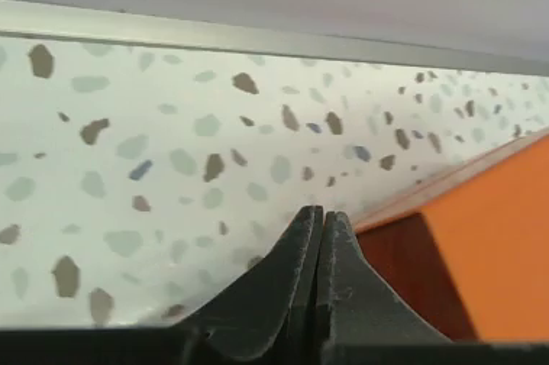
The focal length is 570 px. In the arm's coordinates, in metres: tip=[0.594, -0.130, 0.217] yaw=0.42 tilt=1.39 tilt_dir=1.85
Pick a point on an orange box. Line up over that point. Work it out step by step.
Orange box: pixel (548, 228)
Spot straight below the gripper: (100, 324)
Error right in the picture ≈ 0.181 m
Error up in the picture ≈ 0.050 m
Picture right, in the arm's axes = (cos(yaw), sin(yaw)) = (cos(0.42), sin(0.42)) = (0.913, 0.408)
Picture up, in the arm's axes = (-sin(yaw), cos(yaw)) = (-0.408, 0.913)
Move = error right × picture right + error up × picture up = 0.181 × (0.913, 0.408) + 0.050 × (-0.408, 0.913) = (0.145, 0.119) m
New position = tip + move = (0.594, -0.130) + (0.145, 0.119) = (0.739, -0.011) m
Length of the move = √(0.145² + 0.119²) = 0.188 m
Already lined up (within 0.02 m)? 0.188 ≥ 0.02, so no
